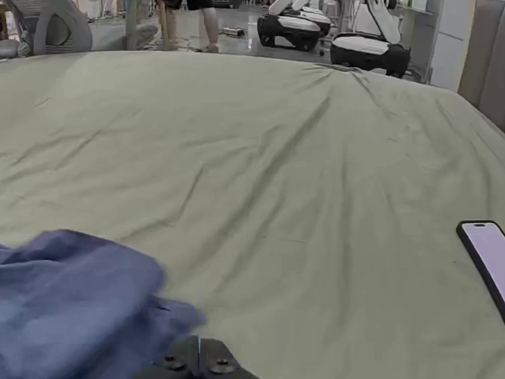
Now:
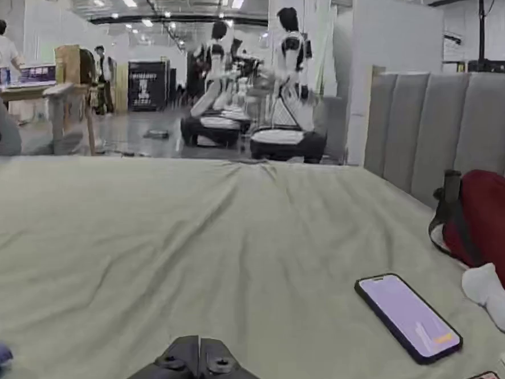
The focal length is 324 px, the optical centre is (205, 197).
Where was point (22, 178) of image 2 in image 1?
[96, 75]
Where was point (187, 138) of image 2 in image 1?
[263, 37]
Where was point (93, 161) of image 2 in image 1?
[172, 56]
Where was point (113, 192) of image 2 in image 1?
[197, 89]
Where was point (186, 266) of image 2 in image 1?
[284, 179]
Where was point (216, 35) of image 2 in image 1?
out of view
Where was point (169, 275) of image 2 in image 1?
[266, 189]
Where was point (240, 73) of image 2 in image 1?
out of view
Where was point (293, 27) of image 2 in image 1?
out of view
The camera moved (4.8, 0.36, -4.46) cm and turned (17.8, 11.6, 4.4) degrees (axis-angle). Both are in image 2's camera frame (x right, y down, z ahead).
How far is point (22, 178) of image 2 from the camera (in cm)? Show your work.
In image 1: (96, 75)
Lens distortion: too large to triangulate
Depth by eye ≈ 83.2 cm
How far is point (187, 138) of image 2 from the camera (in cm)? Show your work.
In image 1: (263, 37)
Lens distortion: too large to triangulate
Depth by eye ≈ 376.9 cm
